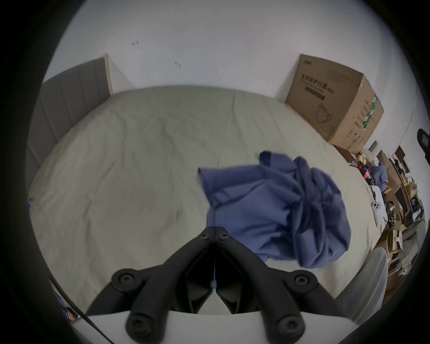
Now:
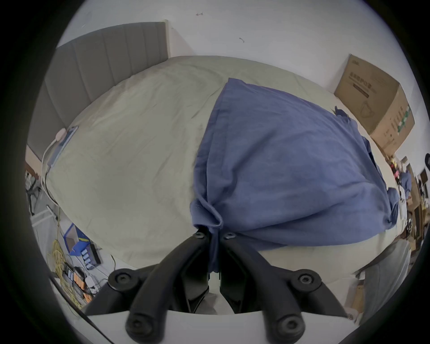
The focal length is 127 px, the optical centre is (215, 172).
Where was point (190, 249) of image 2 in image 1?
on the gripper
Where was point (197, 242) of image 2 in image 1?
on the gripper
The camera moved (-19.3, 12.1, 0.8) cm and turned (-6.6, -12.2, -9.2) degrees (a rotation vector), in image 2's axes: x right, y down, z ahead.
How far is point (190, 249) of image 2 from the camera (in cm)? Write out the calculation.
In image 1: it moves with the camera, so can't triangulate
Estimated depth ~ 7.1 cm
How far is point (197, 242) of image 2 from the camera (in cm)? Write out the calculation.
In image 1: it moves with the camera, so can't triangulate
Estimated depth ~ 8.0 cm
